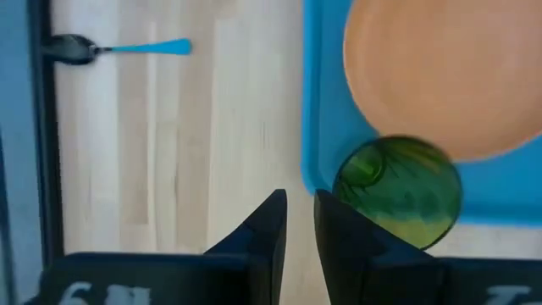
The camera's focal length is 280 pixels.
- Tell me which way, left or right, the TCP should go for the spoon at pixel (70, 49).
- left
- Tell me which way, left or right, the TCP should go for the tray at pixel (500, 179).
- right
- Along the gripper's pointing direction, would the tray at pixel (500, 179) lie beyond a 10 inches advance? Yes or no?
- no
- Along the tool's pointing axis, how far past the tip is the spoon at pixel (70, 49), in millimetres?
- 310 millimetres
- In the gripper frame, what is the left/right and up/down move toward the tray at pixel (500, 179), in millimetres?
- right: 271 millimetres and down: 87 millimetres
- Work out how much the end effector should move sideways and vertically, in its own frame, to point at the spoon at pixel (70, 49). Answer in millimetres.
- left: 295 millimetres and up: 65 millimetres
